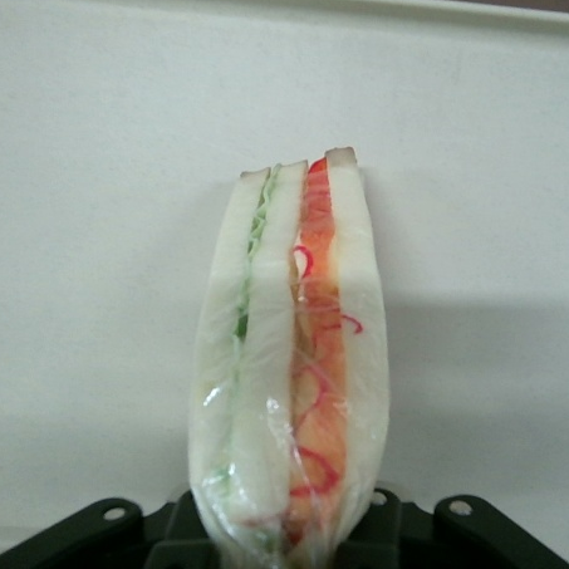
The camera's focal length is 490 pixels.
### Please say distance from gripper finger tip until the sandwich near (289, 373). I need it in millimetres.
About 63 millimetres straight-line.

